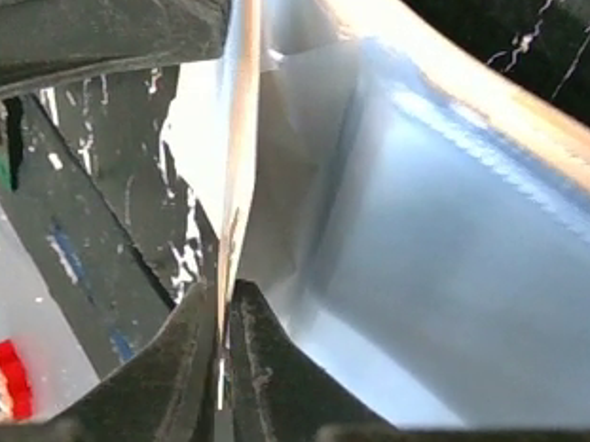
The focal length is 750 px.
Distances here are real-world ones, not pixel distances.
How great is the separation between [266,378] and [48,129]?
0.287 m

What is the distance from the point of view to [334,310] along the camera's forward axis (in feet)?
0.582

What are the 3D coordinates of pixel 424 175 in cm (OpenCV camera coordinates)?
(2.3, -0.8, 13.8)

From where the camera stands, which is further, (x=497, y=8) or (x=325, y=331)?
(x=325, y=331)

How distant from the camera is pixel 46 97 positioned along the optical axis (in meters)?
0.326

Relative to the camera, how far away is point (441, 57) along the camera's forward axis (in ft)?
0.419

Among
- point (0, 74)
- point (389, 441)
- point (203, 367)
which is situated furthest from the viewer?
point (0, 74)

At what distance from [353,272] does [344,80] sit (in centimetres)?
4.4

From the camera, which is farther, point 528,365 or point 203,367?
point 528,365

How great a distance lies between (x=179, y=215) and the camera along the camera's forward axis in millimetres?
250

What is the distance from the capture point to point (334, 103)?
0.148 metres

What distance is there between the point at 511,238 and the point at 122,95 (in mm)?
169

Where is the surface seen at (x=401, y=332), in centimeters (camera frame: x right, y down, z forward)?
(2.2, 2.3, 16.0)

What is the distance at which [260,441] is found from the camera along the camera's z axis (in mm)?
73

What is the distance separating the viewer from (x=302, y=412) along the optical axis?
8.3cm

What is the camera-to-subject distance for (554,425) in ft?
0.445

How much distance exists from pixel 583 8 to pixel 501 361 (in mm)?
64

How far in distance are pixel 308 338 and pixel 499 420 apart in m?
0.059

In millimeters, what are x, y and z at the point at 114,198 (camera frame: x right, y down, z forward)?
(-73, -9, 295)

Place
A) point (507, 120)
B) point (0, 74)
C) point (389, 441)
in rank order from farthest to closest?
1. point (0, 74)
2. point (507, 120)
3. point (389, 441)

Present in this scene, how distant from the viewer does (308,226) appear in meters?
0.170

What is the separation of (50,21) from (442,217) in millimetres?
104

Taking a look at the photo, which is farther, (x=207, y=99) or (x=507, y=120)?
(x=207, y=99)
